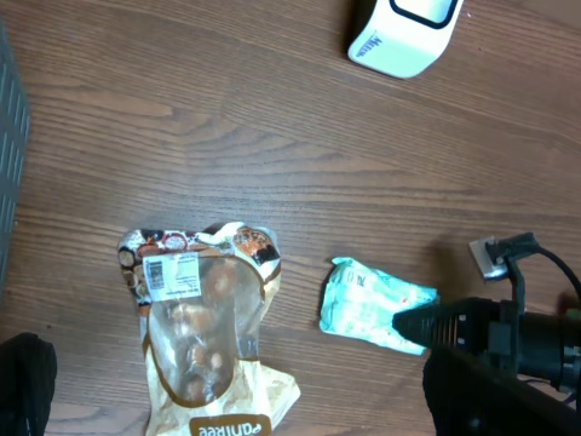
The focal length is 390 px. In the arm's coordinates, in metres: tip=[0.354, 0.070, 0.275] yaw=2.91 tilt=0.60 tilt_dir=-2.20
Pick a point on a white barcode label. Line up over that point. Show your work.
White barcode label: pixel (171, 270)
Spot straight below the gripper: (158, 284)
Error right in the picture ≈ 0.011 m
Error up in the picture ≈ 0.012 m
Picture right, in the arm's axes = (cos(yaw), sin(yaw)) = (cos(2.91), sin(2.91)) = (-0.973, 0.230)
Picture up, in the arm's axes = (-sin(yaw), cos(yaw)) = (-0.230, -0.973)
Move = error right × picture right + error up × picture up = 0.011 × (-0.973, 0.230) + 0.012 × (-0.230, -0.973) = (-0.013, -0.009) m
Target = tip + move = (0.354, 0.070) + (-0.013, -0.009) = (0.341, 0.061) m
Distance to move = √((-0.013)² + (-0.009)²) = 0.016 m
Lined up before moving (within 0.02 m)? 0.016 < 0.02, so yes
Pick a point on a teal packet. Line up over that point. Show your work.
Teal packet: pixel (368, 296)
Spot straight below the gripper: (158, 284)
Error right in the picture ≈ 0.207 m
Error up in the picture ≈ -0.014 m
Picture right, in the arm's axes = (cos(yaw), sin(yaw)) = (cos(2.91), sin(2.91)) = (-0.973, 0.230)
Picture up, in the arm's axes = (-sin(yaw), cos(yaw)) = (-0.230, -0.973)
Move = error right × picture right + error up × picture up = 0.207 × (-0.973, 0.230) + (-0.014) × (-0.230, -0.973) = (-0.198, 0.061) m
Target = tip + move = (0.354, 0.070) + (-0.198, 0.061) = (0.156, 0.131) m
Distance to move = √((-0.198)² + 0.061²) = 0.207 m
Lined up before moving (within 0.02 m)? 0.207 ≥ 0.02, so no
